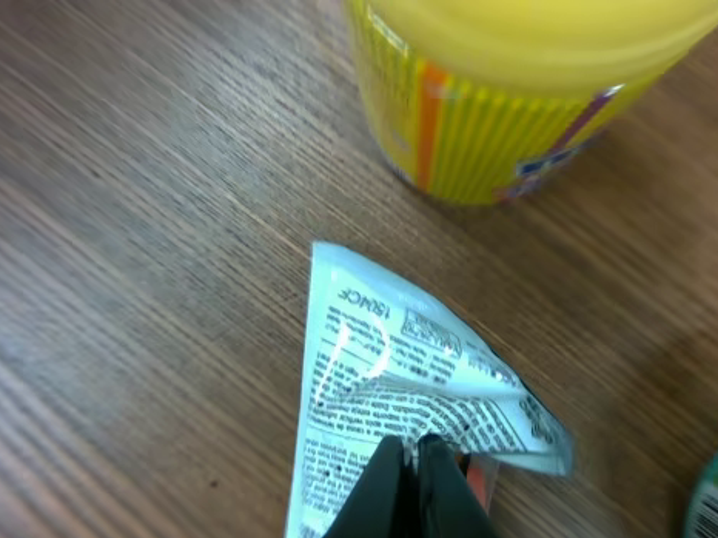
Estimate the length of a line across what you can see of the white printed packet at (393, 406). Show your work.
Physical span ~ 6.7 cm
Opposite edges: (300, 398), (558, 422)
Apparent span = sqrt((558 - 300)**2 + (422 - 398)**2) = 259 px
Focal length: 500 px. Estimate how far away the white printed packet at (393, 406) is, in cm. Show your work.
Distance = focal length * physical span / apparent span = 500 * 6.7 / 259 = 12.9 cm
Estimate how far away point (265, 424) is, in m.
0.13
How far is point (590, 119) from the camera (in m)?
0.08
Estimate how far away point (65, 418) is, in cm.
13.3
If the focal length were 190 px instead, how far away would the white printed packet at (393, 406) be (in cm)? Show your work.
Distance = focal length * physical span / apparent span = 190 * 6.7 / 259 = 4.9 cm
